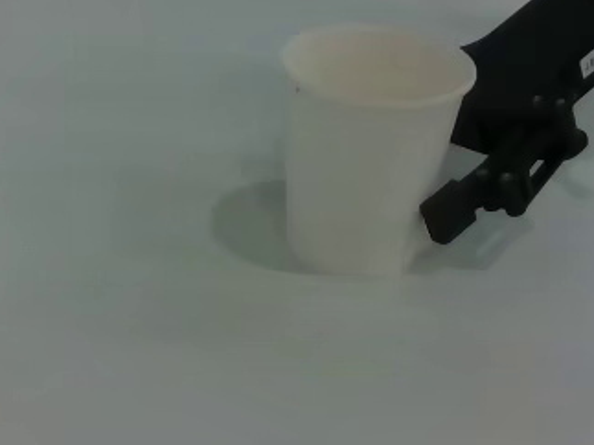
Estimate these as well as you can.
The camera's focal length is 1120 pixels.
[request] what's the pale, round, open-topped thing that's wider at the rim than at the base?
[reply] it's a cup, probably a paper one.
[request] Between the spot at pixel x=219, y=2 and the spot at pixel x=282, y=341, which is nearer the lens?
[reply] spot at pixel x=282, y=341
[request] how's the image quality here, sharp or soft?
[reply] a bit soft and blurry
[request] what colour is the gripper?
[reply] black
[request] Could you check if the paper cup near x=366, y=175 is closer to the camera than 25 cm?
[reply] No
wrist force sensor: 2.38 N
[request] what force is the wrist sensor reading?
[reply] the wrist sensor is reading 2.38 N.
